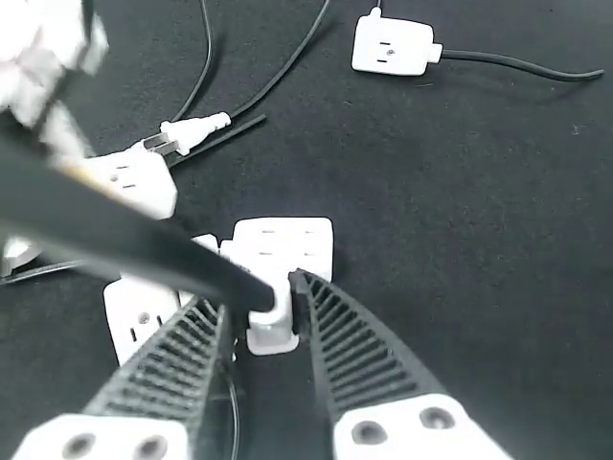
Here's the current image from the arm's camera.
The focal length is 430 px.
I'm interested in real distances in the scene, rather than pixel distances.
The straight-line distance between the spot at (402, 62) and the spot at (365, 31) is 0.032 m.
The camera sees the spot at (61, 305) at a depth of 0.211 m.
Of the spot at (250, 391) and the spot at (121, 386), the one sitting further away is the spot at (250, 391).
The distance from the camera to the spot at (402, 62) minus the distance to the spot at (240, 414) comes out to 0.097 m.
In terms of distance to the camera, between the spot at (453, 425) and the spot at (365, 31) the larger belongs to the spot at (365, 31).
